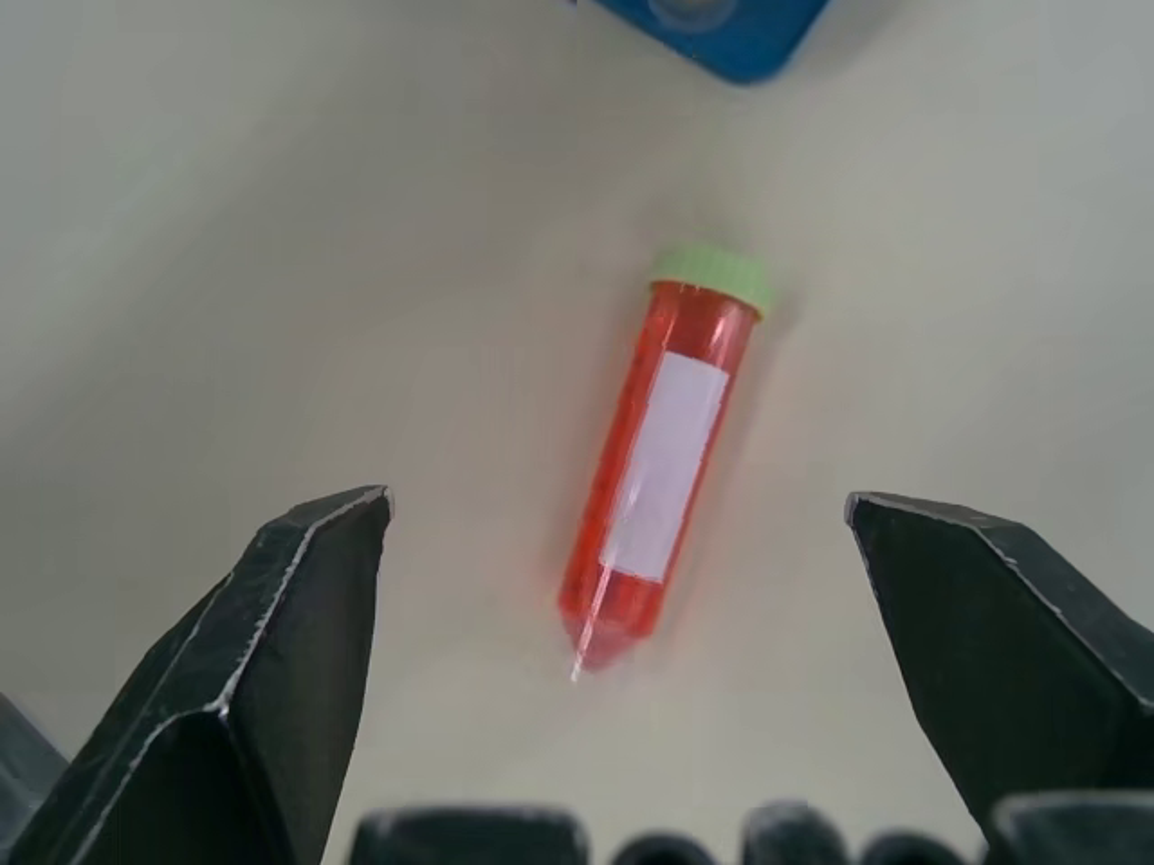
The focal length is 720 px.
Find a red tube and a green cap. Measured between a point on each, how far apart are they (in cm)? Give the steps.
Red tube: at (707, 307), depth ≈ 19.6 cm
Green cap: at (704, 265), depth ≈ 20.0 cm
Gap across the image ≈ 1.2 cm
Depth gap = 20.0 - 19.6 = 0.4 cm
Distance = √(gap across the image² + depth gap²) = √(1.2² + 0.4²) = 1.3 cm
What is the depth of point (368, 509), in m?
0.094
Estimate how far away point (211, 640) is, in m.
0.062
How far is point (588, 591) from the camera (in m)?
0.198
